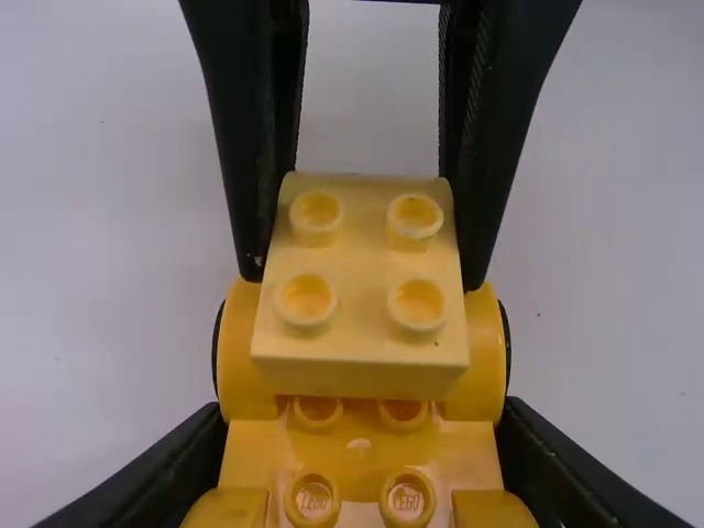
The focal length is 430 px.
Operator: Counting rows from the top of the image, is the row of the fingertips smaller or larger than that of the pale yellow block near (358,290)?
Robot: Larger
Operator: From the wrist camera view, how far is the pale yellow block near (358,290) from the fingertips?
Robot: Roughly 1.6 in
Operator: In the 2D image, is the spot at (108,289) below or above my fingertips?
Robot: Above
